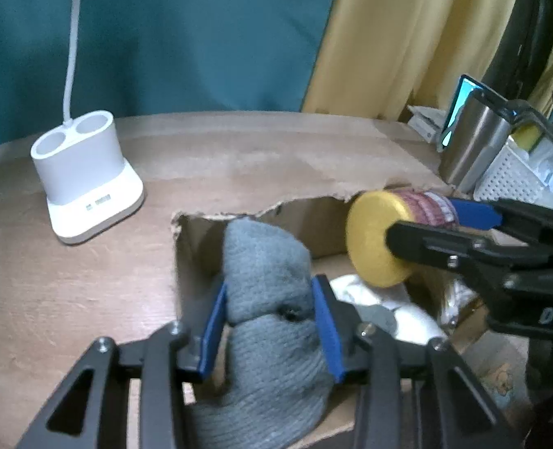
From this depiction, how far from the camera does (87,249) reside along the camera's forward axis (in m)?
0.173

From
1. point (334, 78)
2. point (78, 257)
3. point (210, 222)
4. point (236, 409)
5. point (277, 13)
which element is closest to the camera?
point (236, 409)

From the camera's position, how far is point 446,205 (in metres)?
0.133

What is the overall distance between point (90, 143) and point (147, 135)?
0.448 ft

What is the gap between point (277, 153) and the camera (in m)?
0.308

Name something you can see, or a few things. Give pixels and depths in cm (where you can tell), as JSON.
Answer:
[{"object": "white perforated basket", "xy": [515, 175]}, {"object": "steel tumbler", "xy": [474, 151], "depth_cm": 27.8}, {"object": "grey knitted sock", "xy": [265, 281], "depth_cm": 10.0}, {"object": "wooden table", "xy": [45, 281]}, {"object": "open cardboard box", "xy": [204, 221], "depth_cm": 13.6}, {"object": "can", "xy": [376, 241], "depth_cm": 13.2}]

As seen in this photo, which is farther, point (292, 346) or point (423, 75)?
point (423, 75)

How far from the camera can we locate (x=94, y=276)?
160mm

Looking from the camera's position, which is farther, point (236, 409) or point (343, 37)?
point (343, 37)

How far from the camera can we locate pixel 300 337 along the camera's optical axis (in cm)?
9.1

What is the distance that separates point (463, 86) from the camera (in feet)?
1.095

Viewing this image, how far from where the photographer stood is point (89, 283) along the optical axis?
15.5cm

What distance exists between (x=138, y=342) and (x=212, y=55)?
1.151 ft

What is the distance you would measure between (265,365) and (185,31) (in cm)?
36.1

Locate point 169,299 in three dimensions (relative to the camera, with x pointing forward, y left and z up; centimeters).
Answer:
(16.6, 7.8, -5.5)

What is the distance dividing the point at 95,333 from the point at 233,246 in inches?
5.21

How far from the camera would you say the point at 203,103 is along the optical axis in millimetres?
346

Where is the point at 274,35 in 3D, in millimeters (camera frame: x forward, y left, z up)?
(280, 1, 265)
